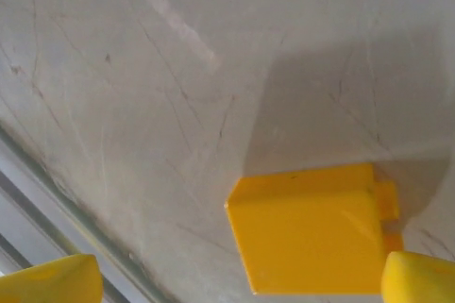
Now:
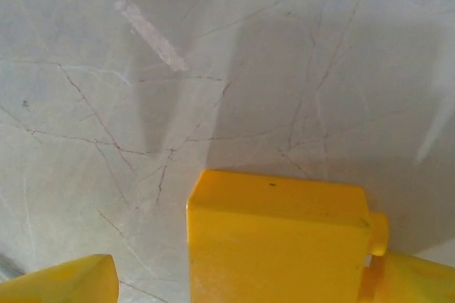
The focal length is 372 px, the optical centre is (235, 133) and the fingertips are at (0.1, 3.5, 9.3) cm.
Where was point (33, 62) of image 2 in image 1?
[117, 20]
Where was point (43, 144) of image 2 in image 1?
[120, 95]
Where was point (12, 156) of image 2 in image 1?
[94, 106]
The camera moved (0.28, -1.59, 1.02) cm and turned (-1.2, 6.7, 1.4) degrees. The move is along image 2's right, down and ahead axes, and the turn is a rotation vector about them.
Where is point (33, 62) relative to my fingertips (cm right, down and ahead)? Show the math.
Match in image 1: (117, 20)
Lens distortion: small
With the camera's turn undone = (117, 20) rotated by (1.2, -6.7, -1.4) degrees = (63, 10)
Shift in y = 10 − 62 = -52 px
Pixels from centre = 10 − 133 = -123 px
Depth = (focal length × move down − pixels from centre × move ahead) ÷ shift = (372 × (-1.59) − (-123) × 1.02) ÷ (-52) = (-591.48 − (-125.46)) ÷ (-52) = -466.02 ÷ (-52) = 9.0 cm
Right of the camera = (x − centre x) × depth ÷ focal length = (33 − 235) × 9.0 ÷ 372 = -4.9 cm
Down from the camera = (y − centre y) × depth ÷ focal length = (62 − 133) × 9.0 ÷ 372 = -1.7 cm
Offset = (right, down, depth) − fingertips = (-4.9, -1.7, 9.0) − (0.1, 3.5, 9.3) = (-5.0, -5.2, -0.3) cm
Would closing now pinch that exact spot? no
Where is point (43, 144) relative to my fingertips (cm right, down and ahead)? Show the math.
Match in image 1: (120, 95)
Lens distortion: small
With the camera's turn undone = (120, 95) rotated by (1.2, -6.7, -1.4) degrees = (69, 89)
Shift in y = 89 − 144 = -55 px
Pixels from centre = 89 − 133 = -44 px
Depth = (focal length × move down − pixels from centre × move ahead) ÷ shift = (372 × (-1.59) − (-44) × 1.02) ÷ (-55) = (-591.48 − (-44.88)) ÷ (-55) = -546.6 ÷ (-55) = 9.9 cm
Right of the camera = (x − centre x) × depth ÷ focal length = (43 − 235) × 9.9 ÷ 372 = -5.1 cm
Down from the camera = (y − centre y) × depth ÷ focal length = (144 − 133) × 9.9 ÷ 372 = 0.3 cm
Offset = (right, down, depth) − fingertips = (-5.1, 0.3, 9.9) − (0.1, 3.5, 9.3) = (-5.2, -3.2, 0.6) cm
Would closing now pinch that exact spot? no
